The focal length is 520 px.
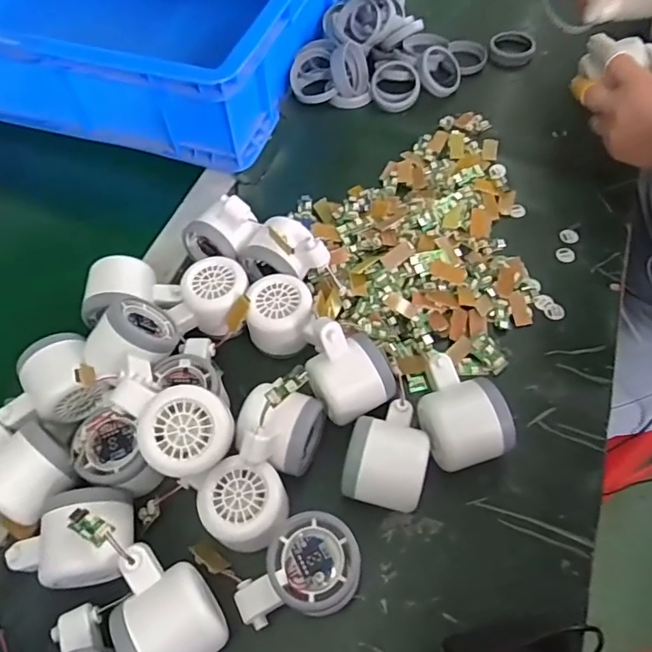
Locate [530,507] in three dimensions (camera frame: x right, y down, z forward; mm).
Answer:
(152, 135, 390)

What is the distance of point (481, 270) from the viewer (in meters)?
0.478

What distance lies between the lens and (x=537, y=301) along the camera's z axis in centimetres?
48.4

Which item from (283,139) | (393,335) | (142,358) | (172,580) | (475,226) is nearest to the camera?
(172,580)

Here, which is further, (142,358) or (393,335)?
(393,335)

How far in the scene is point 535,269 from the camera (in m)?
0.503

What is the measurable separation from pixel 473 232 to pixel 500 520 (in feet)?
0.867

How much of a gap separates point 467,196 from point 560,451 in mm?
263

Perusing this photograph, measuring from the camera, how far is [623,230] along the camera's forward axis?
0.527 meters

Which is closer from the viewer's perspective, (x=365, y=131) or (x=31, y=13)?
(x=365, y=131)

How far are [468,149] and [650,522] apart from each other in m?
0.989

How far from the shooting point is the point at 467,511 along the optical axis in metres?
0.391

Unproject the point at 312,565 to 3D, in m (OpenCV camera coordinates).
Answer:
(-0.008, 0.153, 0.334)

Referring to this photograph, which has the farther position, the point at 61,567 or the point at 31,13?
the point at 31,13

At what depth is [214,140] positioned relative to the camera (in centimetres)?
55.8

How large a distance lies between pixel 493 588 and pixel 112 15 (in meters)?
0.925

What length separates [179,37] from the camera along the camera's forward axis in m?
0.821

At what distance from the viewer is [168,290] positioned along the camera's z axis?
0.471 metres

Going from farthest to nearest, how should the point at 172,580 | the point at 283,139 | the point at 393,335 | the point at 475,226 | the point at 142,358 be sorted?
the point at 283,139, the point at 475,226, the point at 393,335, the point at 142,358, the point at 172,580

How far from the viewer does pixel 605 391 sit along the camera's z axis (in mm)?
432

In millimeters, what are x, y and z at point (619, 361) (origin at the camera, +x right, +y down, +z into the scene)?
(364, 44, 649)

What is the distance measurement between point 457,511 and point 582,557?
0.088 m

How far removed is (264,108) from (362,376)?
14.03 inches
